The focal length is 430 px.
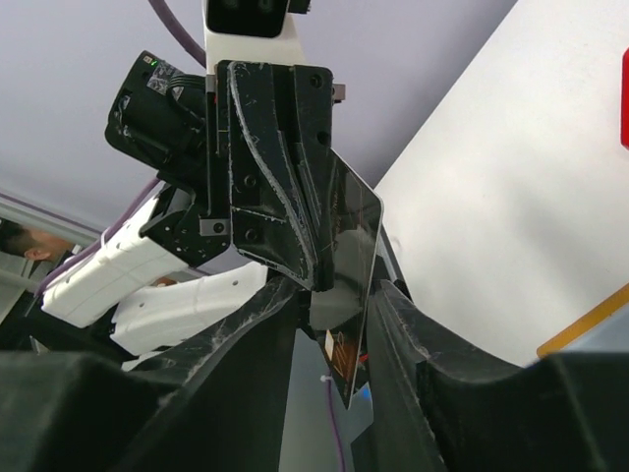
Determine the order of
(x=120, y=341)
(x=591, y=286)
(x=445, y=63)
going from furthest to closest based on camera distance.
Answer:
(x=445, y=63) → (x=120, y=341) → (x=591, y=286)

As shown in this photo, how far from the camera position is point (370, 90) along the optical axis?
62.8 centimetres

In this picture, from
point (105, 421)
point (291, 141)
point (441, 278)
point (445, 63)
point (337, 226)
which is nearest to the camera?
point (105, 421)

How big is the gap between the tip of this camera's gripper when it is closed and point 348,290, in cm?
1.0

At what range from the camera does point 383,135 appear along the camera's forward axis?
0.667 metres

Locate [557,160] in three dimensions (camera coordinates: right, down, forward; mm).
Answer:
(218, -67, 367)

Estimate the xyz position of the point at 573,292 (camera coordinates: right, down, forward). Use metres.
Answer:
(0.193, 0.042, 0.304)

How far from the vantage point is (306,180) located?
203mm

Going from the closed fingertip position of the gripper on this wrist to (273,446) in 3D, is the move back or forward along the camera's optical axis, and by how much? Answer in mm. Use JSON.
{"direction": "back", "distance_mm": 54}

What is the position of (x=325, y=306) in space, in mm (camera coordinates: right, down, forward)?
(5, 29, 177)

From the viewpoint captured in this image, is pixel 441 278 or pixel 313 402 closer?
pixel 441 278

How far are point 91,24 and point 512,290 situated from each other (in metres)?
0.581

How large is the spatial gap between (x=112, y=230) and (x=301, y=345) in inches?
11.67

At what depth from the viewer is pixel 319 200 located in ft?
0.646

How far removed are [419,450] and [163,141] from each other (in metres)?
0.280

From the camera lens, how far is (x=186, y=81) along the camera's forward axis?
28.6cm

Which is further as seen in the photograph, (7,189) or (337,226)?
(7,189)

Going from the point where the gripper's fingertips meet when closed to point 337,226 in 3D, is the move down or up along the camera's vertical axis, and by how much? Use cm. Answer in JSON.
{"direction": "up", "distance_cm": 2.1}

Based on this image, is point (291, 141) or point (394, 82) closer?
point (291, 141)

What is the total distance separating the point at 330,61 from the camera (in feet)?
1.969

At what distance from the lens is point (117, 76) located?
22.82 inches

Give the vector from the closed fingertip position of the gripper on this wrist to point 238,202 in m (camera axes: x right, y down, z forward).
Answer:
(-0.047, -0.036, 0.085)

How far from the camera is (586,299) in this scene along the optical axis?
292 mm

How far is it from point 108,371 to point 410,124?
675 millimetres

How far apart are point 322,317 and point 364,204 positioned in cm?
6.1

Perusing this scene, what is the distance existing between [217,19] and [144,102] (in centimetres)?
8.3

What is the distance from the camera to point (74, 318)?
455 millimetres
